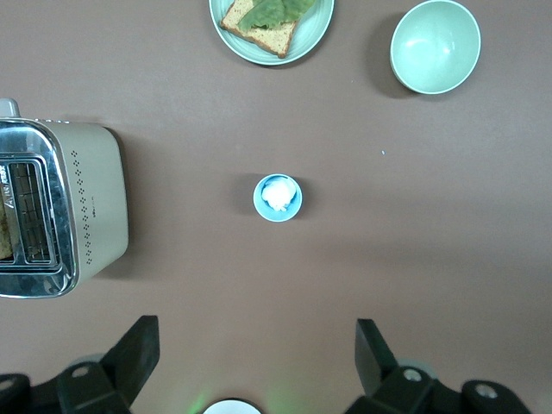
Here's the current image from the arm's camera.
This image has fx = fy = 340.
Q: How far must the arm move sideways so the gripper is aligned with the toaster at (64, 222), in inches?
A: 11 in left
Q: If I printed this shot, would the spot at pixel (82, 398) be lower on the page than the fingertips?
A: yes
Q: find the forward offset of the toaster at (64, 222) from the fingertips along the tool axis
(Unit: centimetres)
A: about 29 cm
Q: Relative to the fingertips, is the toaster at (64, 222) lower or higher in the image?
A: higher
